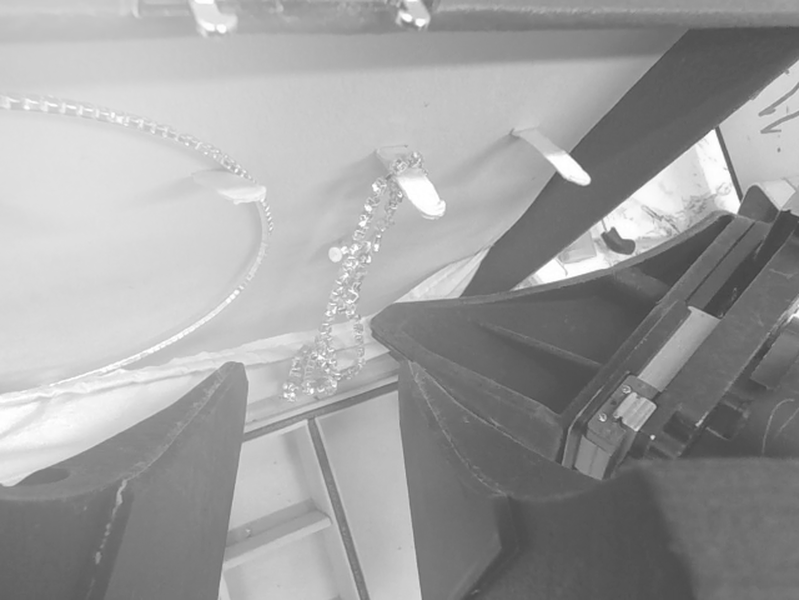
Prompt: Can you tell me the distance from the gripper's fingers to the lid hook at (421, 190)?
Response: 6.2 cm

